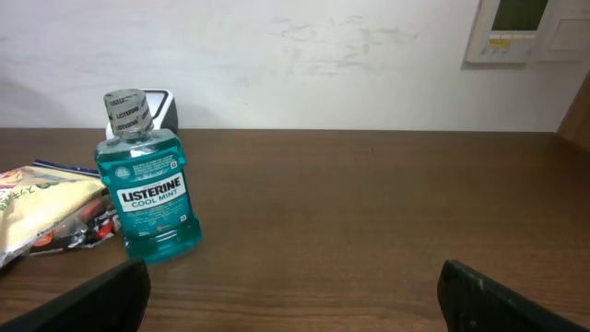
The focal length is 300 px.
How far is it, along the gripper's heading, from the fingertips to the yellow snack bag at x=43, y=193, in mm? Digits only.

192

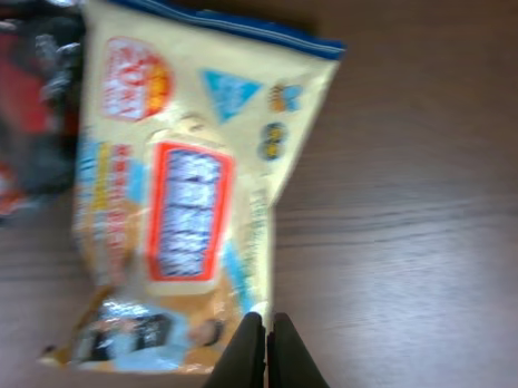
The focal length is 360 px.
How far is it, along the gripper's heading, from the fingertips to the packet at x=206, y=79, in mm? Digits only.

128

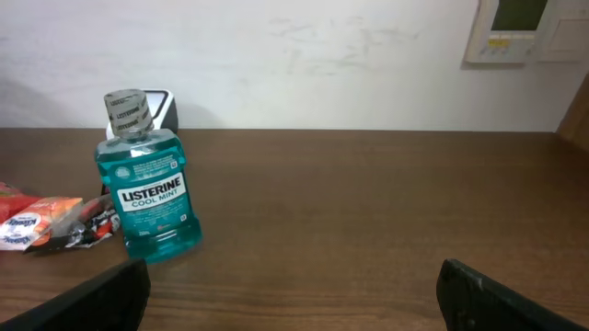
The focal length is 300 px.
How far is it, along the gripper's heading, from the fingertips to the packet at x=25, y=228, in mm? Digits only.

172

